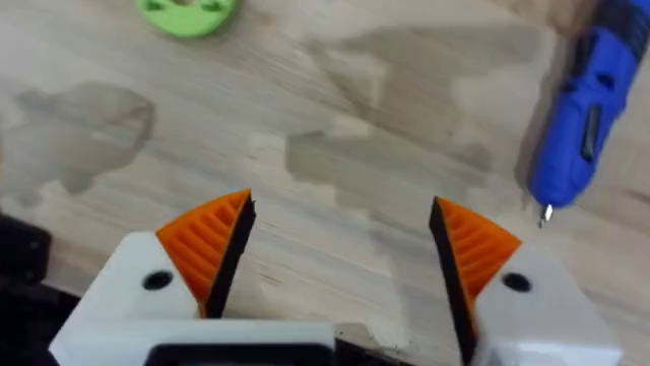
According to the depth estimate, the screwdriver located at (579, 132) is 0.307m from the camera.
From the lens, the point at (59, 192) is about 0.398m away.
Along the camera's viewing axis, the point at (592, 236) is 0.375m out.
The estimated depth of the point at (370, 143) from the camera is 0.363m.
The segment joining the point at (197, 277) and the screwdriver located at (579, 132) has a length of 0.314m.
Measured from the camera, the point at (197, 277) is 0.148m away.
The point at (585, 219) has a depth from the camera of 0.371m.
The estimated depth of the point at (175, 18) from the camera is 0.323m.
